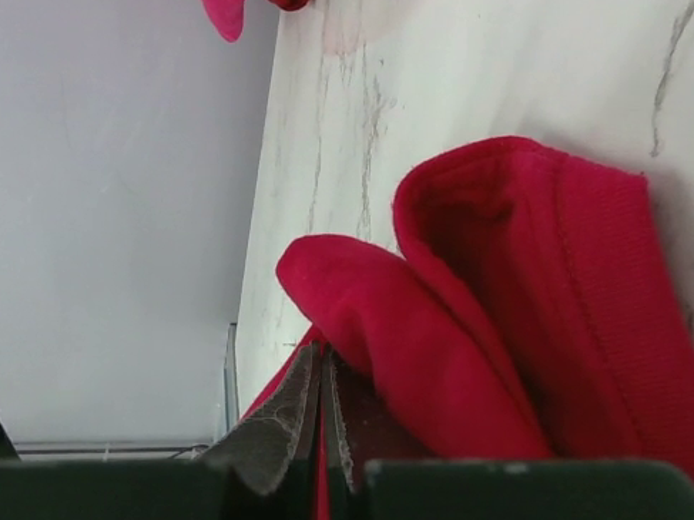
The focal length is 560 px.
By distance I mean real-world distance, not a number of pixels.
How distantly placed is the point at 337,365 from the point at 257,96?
545mm

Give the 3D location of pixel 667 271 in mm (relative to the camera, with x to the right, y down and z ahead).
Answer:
(52, 2, 92)

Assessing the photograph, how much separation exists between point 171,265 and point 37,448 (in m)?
0.433

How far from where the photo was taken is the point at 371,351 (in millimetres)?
109

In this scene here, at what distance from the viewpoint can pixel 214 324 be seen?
31.76 inches

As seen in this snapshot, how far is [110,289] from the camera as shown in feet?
2.393

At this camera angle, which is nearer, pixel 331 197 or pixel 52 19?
pixel 331 197

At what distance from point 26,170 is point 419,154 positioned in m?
0.570

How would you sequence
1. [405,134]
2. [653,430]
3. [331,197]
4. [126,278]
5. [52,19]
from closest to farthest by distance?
[653,430] < [405,134] < [331,197] < [52,19] < [126,278]

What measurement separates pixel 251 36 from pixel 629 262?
1.833 feet

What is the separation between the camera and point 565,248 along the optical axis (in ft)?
0.336

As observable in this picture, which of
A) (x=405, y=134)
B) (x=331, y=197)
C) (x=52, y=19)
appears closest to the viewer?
(x=405, y=134)

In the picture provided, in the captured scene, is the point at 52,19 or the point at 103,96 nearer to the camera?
the point at 52,19

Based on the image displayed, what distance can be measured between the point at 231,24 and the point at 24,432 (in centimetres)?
74.3

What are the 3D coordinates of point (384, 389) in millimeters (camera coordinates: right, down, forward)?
(7, 24, 104)

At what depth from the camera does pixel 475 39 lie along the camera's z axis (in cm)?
15.9

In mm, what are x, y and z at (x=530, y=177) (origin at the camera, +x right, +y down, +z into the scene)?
(36, -16, 111)

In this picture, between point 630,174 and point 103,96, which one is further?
point 103,96

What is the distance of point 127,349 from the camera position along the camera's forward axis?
0.798m

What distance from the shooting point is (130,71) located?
57.4 centimetres

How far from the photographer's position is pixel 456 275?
0.419 ft

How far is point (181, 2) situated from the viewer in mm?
548

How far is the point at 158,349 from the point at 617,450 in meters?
0.795
